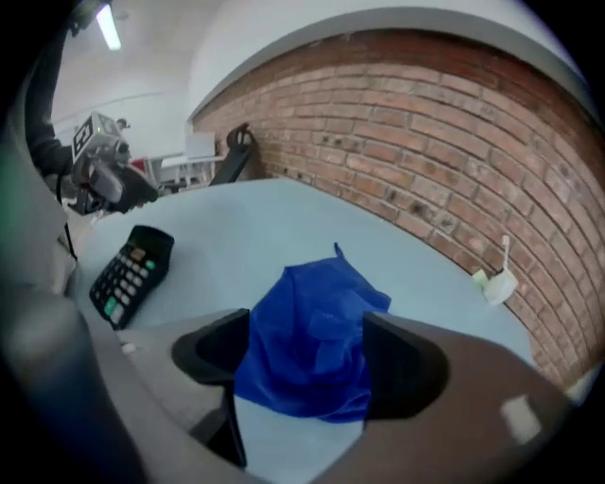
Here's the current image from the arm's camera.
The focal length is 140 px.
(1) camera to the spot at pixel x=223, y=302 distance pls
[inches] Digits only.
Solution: 6.4
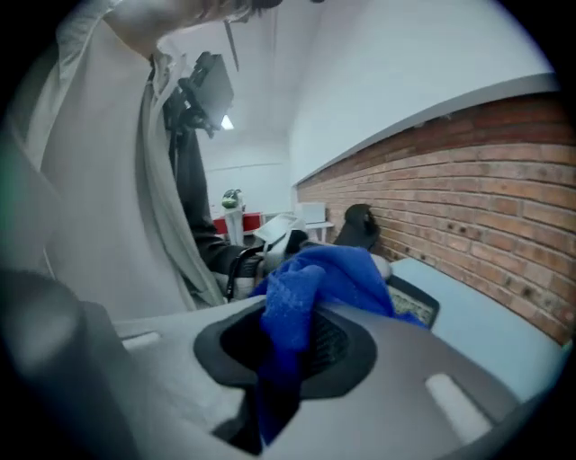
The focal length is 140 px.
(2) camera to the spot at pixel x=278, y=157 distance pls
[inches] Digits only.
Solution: 125.4
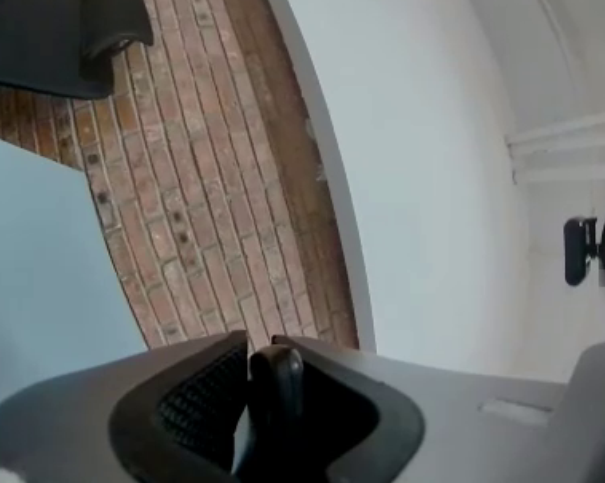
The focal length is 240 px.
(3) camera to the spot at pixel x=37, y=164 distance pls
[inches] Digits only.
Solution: 9.6
